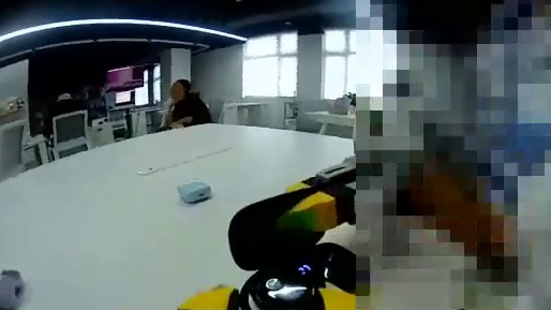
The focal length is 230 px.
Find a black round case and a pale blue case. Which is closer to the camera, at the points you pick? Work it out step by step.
Black round case: pixel (281, 295), depth ≈ 10.2 cm
Pale blue case: pixel (194, 192), depth ≈ 33.7 cm
Compare the depths: 10.2 < 33.7
Closer to the camera: black round case
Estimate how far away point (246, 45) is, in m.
4.784
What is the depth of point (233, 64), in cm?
503.4
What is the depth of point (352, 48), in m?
3.823
